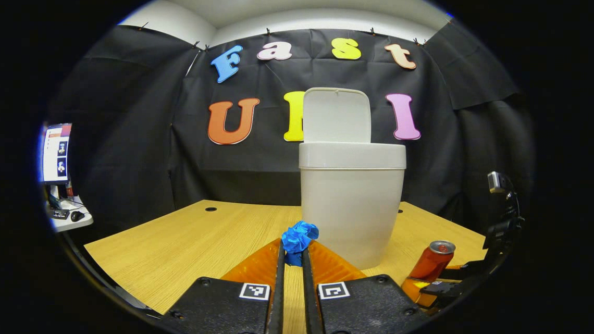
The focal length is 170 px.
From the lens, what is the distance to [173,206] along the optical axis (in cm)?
74.7

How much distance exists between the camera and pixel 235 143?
0.799 m

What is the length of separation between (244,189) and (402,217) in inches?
28.74

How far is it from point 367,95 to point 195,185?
3.540 feet

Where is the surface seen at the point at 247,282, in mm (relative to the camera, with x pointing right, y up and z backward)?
(-29, -76, -71)

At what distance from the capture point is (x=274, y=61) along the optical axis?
787 millimetres

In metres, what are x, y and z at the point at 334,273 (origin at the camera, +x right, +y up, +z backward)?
(0.024, -0.076, -0.083)

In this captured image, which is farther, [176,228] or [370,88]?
[370,88]

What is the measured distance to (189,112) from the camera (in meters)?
0.776

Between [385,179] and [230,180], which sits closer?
[385,179]

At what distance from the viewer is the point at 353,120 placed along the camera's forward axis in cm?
41.6

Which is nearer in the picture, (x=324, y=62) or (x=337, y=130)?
(x=337, y=130)

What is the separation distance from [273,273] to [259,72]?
1020 mm

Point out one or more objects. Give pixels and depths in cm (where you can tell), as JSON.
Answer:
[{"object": "monitor", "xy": [57, 154]}, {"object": "can", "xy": [432, 263]}, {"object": "wooden table", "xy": [171, 245], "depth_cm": 30.3}, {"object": "white bin", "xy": [351, 209], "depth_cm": 24.5}, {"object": "blue crumpled paper", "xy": [299, 238], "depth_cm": 12.9}]

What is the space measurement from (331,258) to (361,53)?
1121 millimetres

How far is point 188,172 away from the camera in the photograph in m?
0.795

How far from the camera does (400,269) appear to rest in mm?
245

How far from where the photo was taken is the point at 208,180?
2.622 feet
